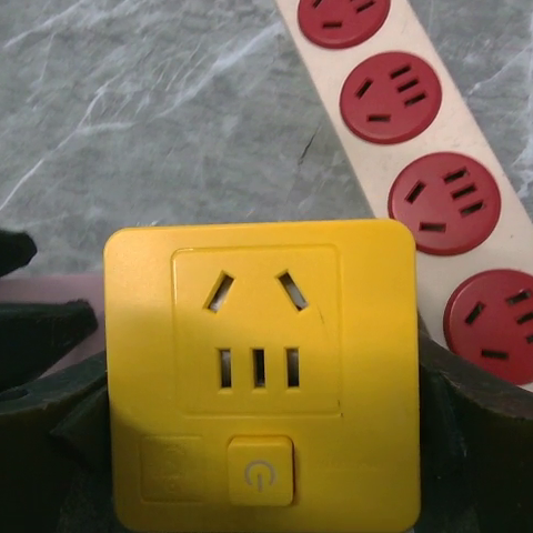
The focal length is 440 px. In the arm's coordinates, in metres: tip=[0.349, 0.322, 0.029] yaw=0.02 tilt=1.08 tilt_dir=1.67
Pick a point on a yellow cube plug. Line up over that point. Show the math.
Yellow cube plug: pixel (261, 376)
Going straight down, the gripper lands at: (283, 318)
Gap right in the image ≈ 0.008 m, after correcting for the viewing angle (in raw pixels, the point is left of the landing spot)
Gap up in the image ≈ -0.016 m
Image right, in the arm's axes = (cos(yaw), sin(yaw)) = (cos(0.02), sin(0.02)) = (1.000, 0.020)
Image up, in the arm's axes = (-sin(yaw), cos(yaw)) = (-0.020, 1.000)
Move = gap right × image right + gap up × image up = 0.008 × (1.000, 0.020) + (-0.016) × (-0.020, 1.000) = (0.008, -0.016) m
New position = tip + move = (0.349, 0.322) + (0.008, -0.016) = (0.357, 0.306) m
Distance to move = √(0.008² + (-0.016)²) = 0.018 m
Lined up before moving (within 0.02 m)? 0.018 < 0.02, so yes
